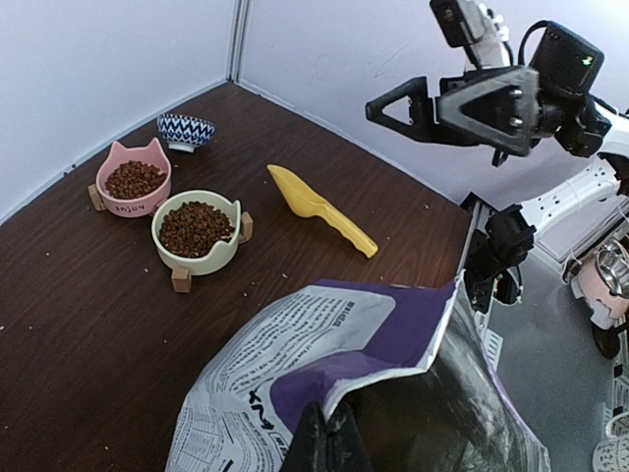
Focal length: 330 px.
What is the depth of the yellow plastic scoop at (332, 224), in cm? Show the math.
Actual span ≈ 20.8 cm
Edges: (271, 174), (370, 256)
Span in pixels = √((370 − 271)² + (256 − 174)²) = 129 px
Depth = focal length × actual span ÷ span in pixels = 330 × 20.8 ÷ 129 = 53.2 cm
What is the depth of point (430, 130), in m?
0.30
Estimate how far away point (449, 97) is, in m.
0.19
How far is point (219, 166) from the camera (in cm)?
58.7
